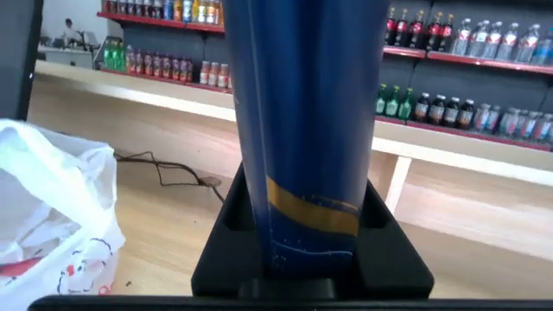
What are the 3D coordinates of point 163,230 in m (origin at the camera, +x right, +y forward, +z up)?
(-0.174, 0.441, -0.114)

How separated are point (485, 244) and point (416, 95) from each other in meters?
1.64

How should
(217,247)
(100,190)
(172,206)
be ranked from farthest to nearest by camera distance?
(172,206) → (100,190) → (217,247)

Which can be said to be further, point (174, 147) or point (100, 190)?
point (174, 147)

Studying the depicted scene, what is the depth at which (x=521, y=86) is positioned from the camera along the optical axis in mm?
1748

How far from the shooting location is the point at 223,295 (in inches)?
2.51

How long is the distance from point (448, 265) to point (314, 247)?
0.49 meters

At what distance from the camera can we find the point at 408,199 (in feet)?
1.76

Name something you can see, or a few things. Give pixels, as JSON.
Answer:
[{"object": "blue tube", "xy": [302, 112]}]

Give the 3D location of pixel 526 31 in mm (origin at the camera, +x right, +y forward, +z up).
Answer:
(1388, 1582, 696)

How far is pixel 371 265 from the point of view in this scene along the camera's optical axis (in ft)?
0.22

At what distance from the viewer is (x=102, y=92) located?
53.7 cm

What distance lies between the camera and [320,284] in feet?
0.20

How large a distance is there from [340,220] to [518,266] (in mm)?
580

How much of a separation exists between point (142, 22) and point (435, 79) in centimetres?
227.4

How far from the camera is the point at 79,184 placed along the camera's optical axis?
0.34 m

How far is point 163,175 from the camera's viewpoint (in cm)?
60.3

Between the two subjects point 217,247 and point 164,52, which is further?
point 164,52
